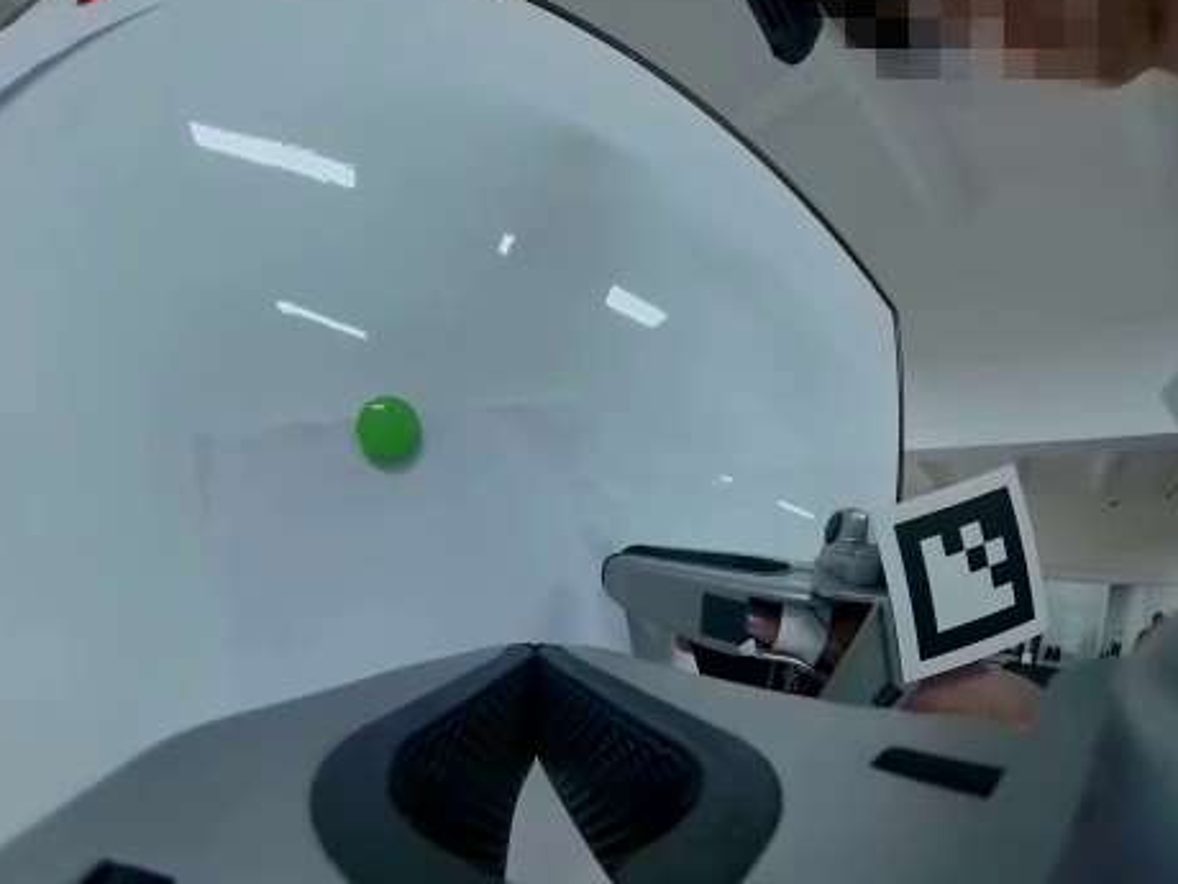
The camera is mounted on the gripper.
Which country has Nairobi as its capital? Kenya
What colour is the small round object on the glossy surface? The small round object is green.
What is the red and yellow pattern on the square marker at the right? The pattern is black and white, not red and yellow.
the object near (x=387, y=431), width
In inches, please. 1.3 inches.
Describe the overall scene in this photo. A grey gripper with dark ridged fingers is in front of a large, glossy white surface that reflects bright lights. A small round green object sits on the surface, and a square black-and-white marker is attached to a grey device on the right. Part of a room is visible beyond the surface's dark edge.
